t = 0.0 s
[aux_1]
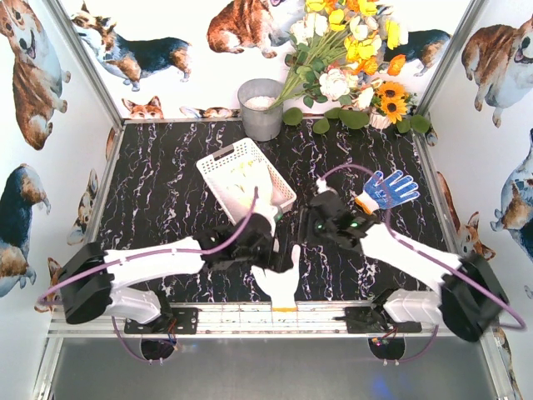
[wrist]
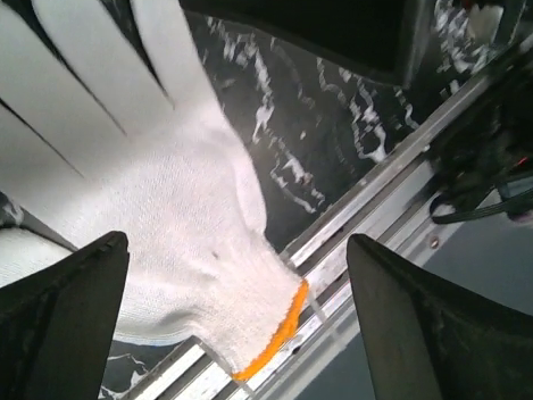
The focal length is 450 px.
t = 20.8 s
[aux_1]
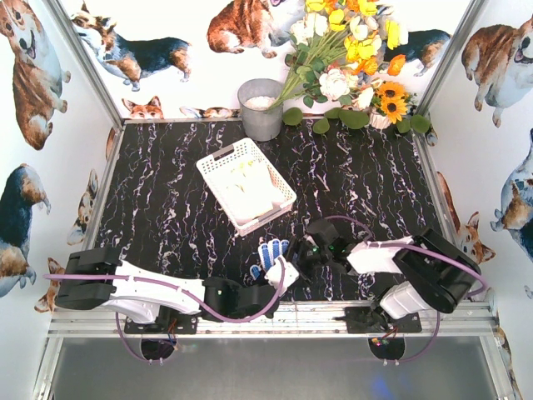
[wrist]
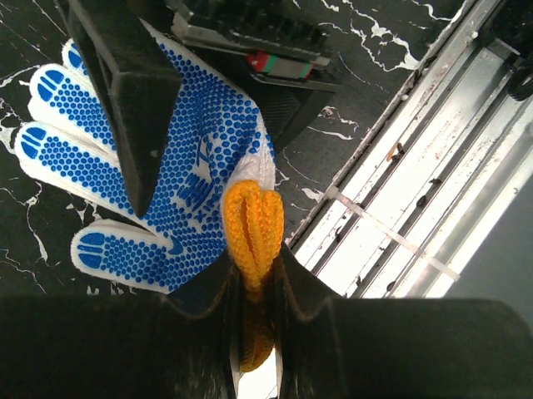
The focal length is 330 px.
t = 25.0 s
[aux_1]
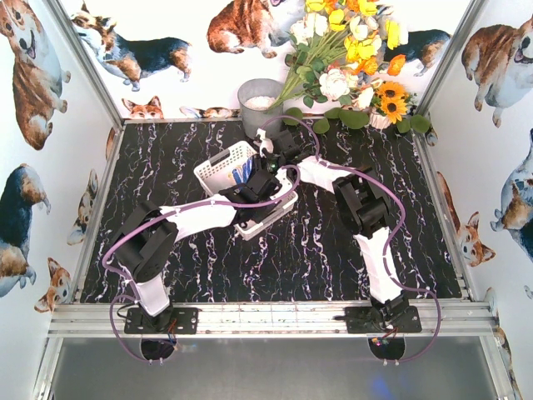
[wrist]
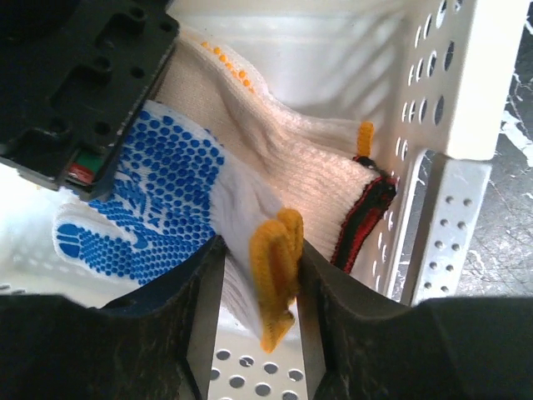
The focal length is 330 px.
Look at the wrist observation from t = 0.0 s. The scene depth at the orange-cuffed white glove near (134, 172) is two hundred twenty millimetres.
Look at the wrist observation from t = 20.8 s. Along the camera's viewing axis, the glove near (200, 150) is one hundred eighty-one millimetres out.
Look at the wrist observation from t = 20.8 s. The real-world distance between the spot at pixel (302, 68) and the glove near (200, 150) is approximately seventy-two millimetres.
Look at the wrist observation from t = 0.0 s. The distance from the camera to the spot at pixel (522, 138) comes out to three hundred forty-seven millimetres.
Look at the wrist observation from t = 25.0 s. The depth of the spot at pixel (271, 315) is one hundred twenty-five millimetres.
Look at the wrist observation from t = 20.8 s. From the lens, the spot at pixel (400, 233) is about two hundred three millimetres away.
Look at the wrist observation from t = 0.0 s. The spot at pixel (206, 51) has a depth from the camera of two hundred twenty-six millimetres.
